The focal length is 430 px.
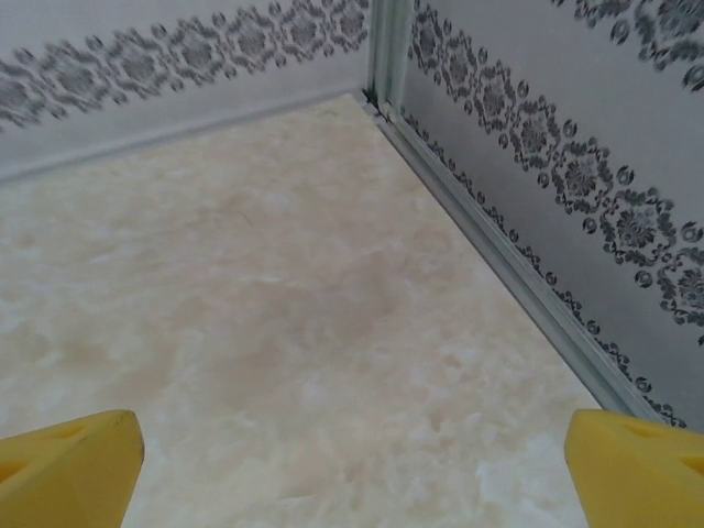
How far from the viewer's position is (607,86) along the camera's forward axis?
30.0cm

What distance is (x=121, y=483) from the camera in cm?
8.7

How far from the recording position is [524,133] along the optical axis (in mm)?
388

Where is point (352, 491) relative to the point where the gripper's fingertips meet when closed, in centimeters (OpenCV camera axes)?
(0.0, 10.9, 18.5)

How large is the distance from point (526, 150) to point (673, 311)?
179 mm

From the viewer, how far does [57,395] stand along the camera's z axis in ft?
1.017

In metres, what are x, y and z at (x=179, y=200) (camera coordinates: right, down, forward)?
(-0.169, -0.067, 0.423)

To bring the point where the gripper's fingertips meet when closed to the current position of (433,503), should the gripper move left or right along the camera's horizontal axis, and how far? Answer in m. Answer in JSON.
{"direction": "right", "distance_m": 0.052}

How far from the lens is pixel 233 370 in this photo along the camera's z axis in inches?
12.75

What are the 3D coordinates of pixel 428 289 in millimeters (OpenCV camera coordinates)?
(65, 18, 370)

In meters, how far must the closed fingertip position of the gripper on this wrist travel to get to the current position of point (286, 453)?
0.221

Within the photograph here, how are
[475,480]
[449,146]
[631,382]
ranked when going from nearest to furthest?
[475,480], [631,382], [449,146]

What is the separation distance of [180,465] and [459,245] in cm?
28.4

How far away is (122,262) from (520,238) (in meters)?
0.380

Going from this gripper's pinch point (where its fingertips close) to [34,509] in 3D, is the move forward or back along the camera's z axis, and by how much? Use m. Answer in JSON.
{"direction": "back", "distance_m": 0.029}

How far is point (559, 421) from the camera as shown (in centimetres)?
30.7

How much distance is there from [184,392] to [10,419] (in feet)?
0.388

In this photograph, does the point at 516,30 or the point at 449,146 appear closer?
the point at 516,30

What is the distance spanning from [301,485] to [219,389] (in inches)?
3.56

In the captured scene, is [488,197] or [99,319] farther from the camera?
[488,197]

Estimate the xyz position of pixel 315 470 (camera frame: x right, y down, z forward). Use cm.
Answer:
(-2.5, 13.3, 28.5)

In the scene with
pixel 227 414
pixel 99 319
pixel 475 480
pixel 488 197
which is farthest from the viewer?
pixel 488 197

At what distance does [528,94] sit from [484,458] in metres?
0.295

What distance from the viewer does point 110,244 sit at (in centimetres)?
38.9

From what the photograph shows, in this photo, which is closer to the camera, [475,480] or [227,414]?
[475,480]

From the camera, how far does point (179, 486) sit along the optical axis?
277 millimetres

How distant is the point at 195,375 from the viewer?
32.1cm
